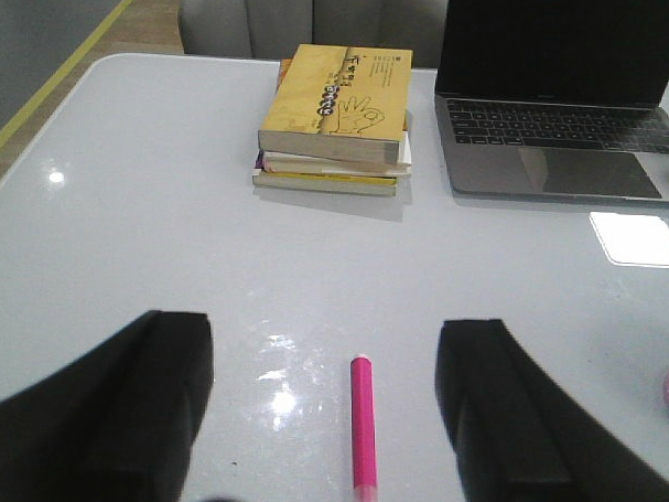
Depth reading at the point at column 127, row 192?
around 56.0 centimeters
depth of the point at column 211, row 184
around 57.5 centimeters
Is the point at column 513, row 300 farther from the camera than the point at column 572, row 495, or is it the other way around?
the point at column 513, row 300
